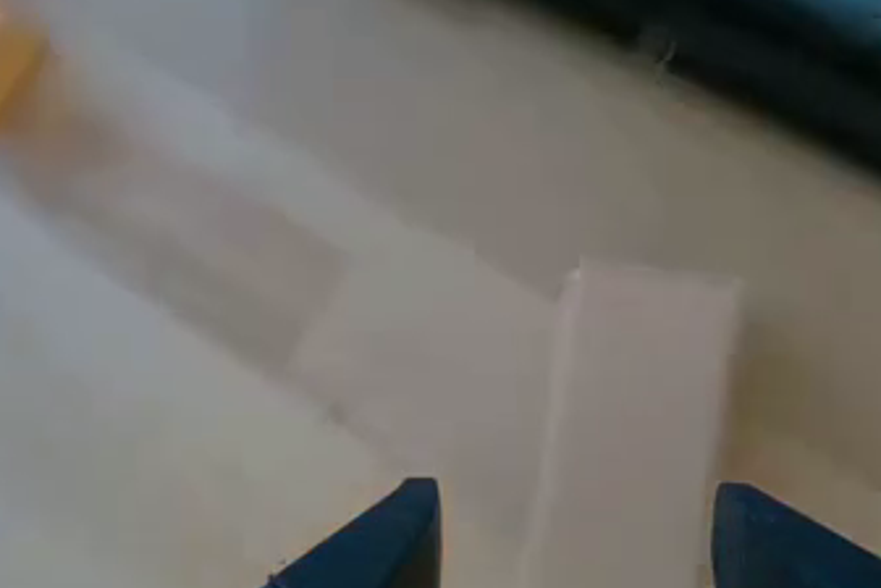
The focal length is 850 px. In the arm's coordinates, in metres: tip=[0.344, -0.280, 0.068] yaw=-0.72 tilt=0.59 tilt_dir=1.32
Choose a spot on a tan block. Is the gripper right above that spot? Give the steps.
Tan block: at (627, 460)
Going straight down, the gripper lands at: (641, 523)
Gap right in the image ≈ -0.002 m
Gap up in the image ≈ 0.011 m
Image right, in the arm's axes = (cos(yaw), sin(yaw)) = (cos(-0.72), sin(-0.72)) = (0.752, -0.659)
Image up, in the arm's axes = (-sin(yaw), cos(yaw)) = (0.659, 0.752)
Move = gap right * image right + gap up * image up = -0.002 * (0.752, -0.659) + 0.011 * (0.659, 0.752) = (0.006, 0.010) m
Goal = tip + move = (0.344, -0.280) + (0.006, 0.010) = (0.350, -0.270) m
Length of the move = sqrt(0.006^2 + 0.010^2) = 0.012 m
Lined up (within 0.02 m)? 0.012 < 0.02, so yes
